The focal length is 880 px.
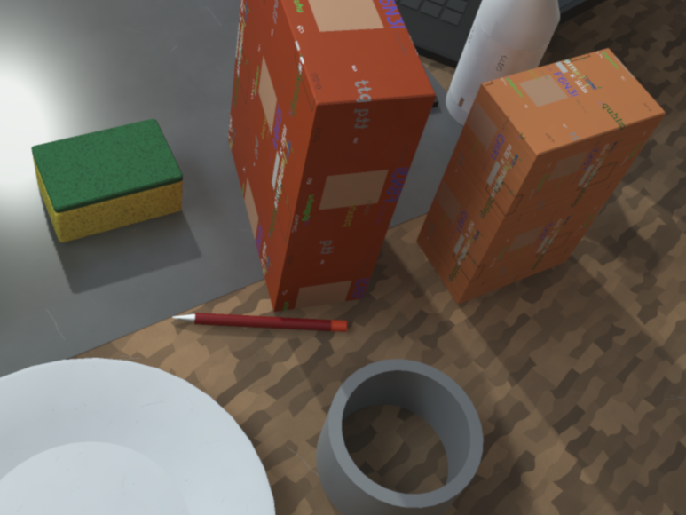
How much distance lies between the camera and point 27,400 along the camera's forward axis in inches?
20.06

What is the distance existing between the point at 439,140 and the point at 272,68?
234 millimetres

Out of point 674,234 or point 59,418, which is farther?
point 674,234

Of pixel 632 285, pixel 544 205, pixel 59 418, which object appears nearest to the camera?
pixel 59 418

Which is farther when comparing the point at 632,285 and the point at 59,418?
the point at 632,285

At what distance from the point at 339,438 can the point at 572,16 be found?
1.258ft

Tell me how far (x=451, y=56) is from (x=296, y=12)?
310 millimetres

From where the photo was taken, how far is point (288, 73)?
471 mm

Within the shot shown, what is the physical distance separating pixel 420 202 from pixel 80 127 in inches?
10.18

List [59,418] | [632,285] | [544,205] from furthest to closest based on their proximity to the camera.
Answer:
[632,285] → [544,205] → [59,418]

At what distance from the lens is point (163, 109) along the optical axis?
673 mm

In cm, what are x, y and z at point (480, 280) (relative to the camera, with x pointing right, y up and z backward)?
(9.4, -1.5, -60.1)

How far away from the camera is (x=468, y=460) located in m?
0.501

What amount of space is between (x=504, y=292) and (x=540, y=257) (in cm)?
3.6

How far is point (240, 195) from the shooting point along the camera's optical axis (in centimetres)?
63.9

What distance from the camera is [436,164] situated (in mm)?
690

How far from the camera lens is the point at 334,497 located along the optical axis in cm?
51.6

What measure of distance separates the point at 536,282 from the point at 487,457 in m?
0.146

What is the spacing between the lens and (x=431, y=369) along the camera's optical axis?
0.530 metres

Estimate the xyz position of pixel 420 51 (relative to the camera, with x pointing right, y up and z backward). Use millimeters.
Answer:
(66, 176, -753)

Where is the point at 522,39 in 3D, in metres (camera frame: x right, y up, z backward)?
(0.130, 0.158, -0.637)

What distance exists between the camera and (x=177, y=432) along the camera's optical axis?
51.8 cm
